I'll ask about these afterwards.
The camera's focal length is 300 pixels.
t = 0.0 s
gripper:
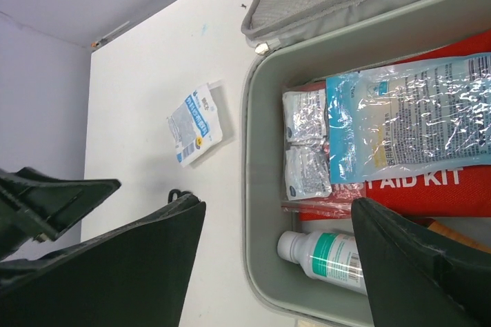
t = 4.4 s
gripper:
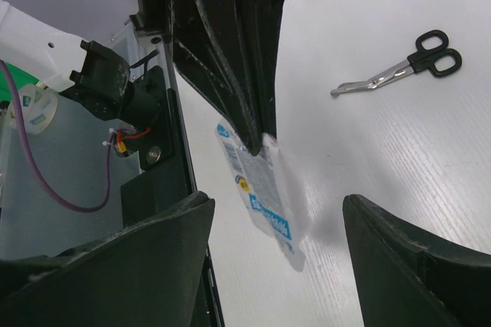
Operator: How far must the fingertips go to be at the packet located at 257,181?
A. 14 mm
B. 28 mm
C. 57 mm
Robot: C
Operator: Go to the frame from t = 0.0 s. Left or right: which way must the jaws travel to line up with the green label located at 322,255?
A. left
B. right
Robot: B
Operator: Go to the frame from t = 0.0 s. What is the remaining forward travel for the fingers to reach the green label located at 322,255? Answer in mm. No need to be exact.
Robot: 21 mm.
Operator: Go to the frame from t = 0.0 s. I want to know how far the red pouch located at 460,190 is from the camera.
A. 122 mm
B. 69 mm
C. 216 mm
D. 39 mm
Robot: C
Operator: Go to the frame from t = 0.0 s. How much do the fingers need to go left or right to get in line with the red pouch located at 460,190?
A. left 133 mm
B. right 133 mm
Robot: B
